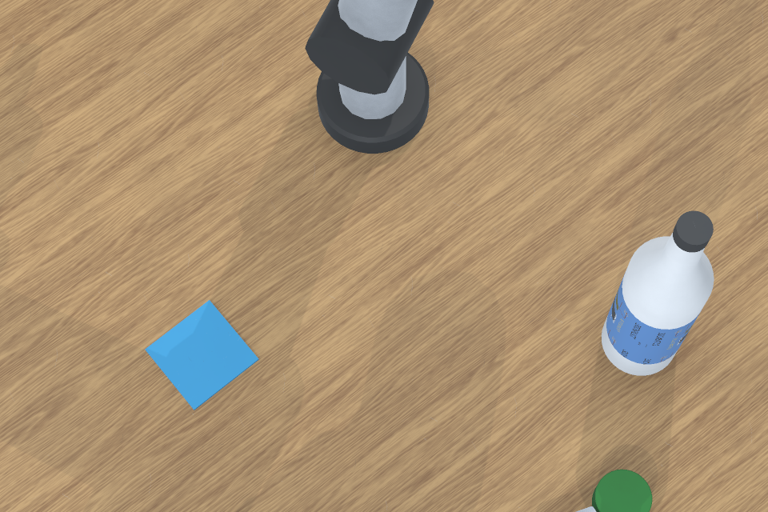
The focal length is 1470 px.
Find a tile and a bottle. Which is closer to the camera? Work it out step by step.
Tile: pixel (202, 354), depth ≈ 147.0 cm
Bottle: pixel (660, 298), depth ≈ 127.3 cm
Comparison: 127.3 < 147.0
Closer: bottle
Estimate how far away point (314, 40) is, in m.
1.379
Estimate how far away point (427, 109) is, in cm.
154.9
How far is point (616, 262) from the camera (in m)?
1.502
